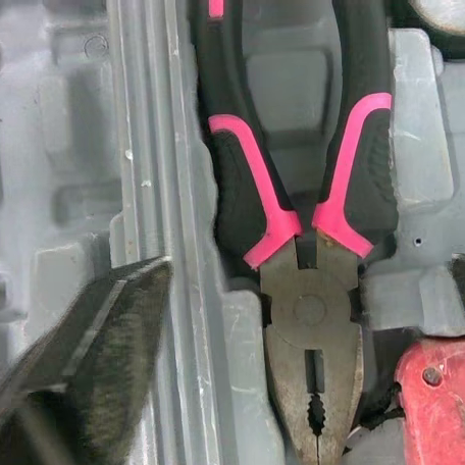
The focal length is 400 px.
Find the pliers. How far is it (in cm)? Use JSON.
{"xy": [314, 341], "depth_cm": 10.5}
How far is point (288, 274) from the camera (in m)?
0.106
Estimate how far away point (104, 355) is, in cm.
6.4
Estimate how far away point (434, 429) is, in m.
0.103
